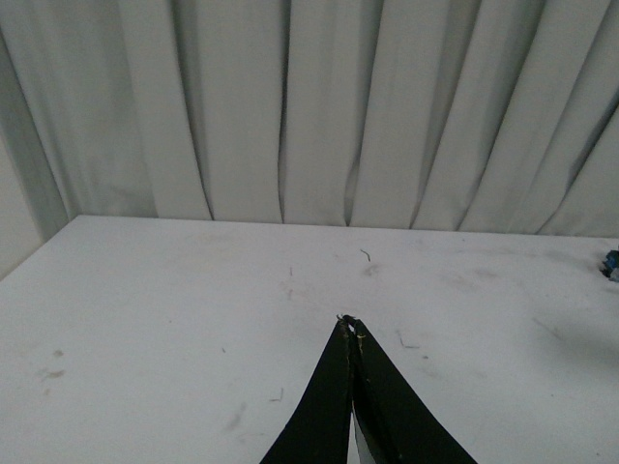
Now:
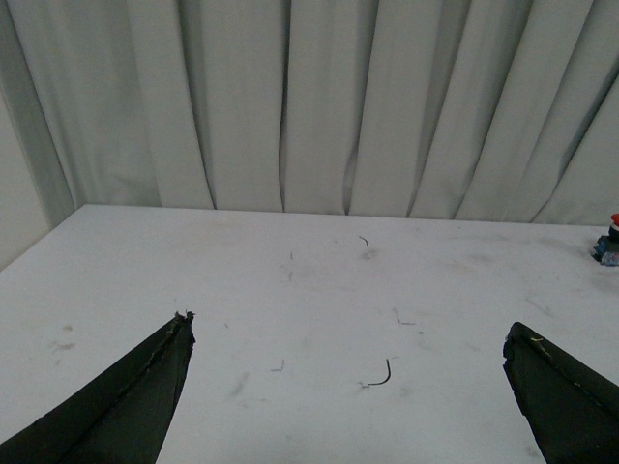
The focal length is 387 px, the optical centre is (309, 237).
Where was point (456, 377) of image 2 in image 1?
[463, 407]
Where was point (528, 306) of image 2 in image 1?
[536, 327]
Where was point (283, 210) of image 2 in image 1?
[283, 221]
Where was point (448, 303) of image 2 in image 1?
[453, 323]
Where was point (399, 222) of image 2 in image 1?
[402, 234]
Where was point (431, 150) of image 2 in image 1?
[436, 161]
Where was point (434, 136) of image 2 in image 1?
[439, 147]
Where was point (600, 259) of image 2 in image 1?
[609, 275]
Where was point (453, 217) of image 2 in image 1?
[457, 228]
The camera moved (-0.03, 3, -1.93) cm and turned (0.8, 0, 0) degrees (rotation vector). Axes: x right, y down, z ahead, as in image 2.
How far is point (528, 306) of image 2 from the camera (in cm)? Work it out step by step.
In image 1: (536, 327)
Lens distortion: small
Corrected for the turn = (536, 327) rotated by (-0.8, 0, 0) degrees = (537, 333)
Shift in y = 333 − 306 = 27 px
Pixels from centre = 333 − 237 = 96 px
Depth = (focal length × move down − pixels from centre × move ahead) ÷ shift = (387 × 3 − 96 × (-1.93)) ÷ 27 = (1161 − (-185.28)) ÷ 27 = 1346.28 ÷ 27 = 49.9 cm
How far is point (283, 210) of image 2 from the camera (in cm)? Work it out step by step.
In image 1: (283, 221)
Lens distortion: small
Corrected for the turn = (283, 221) rotated by (-0.8, 0, 0) degrees = (283, 226)
Shift in y = 226 − 210 = 16 px
Pixels from centre = 226 − 237 = -11 px
Depth = (focal length × move down − pixels from centre × move ahead) ÷ shift = (387 × 3 − (-11) × (-1.93)) ÷ 16 = (1161 − 21.23) ÷ 16 = 1139.77 ÷ 16 = 71.2 cm
